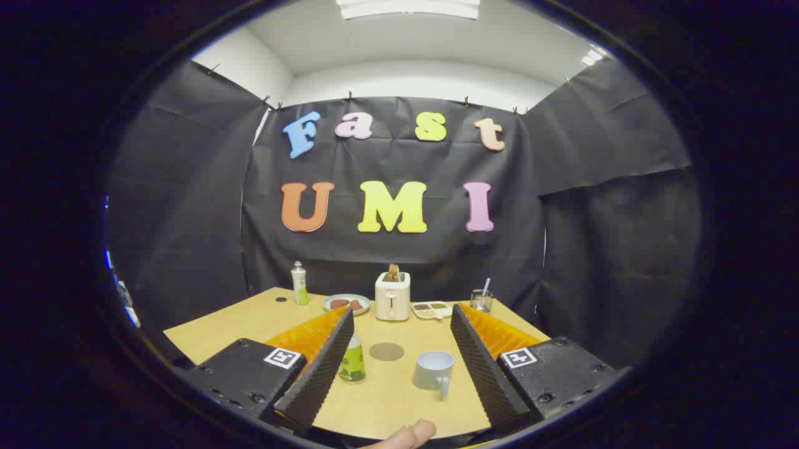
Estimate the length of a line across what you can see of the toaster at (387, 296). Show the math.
True size ≈ 11.9 cm
Edges: (374, 296), (409, 296)
Apparent size = 409 − 374 = 35 px
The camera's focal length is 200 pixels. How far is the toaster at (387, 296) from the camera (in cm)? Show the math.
Distance from the camera = focal length × true size / apparent size = 200 × 11.9 / 35 = 68.0 cm
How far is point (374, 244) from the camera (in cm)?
99.1
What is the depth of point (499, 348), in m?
0.08
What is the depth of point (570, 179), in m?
0.75
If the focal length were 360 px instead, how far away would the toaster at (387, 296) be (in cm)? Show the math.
Distance from the camera = focal length × true size / apparent size = 360 × 11.9 / 35 = 122.4 cm
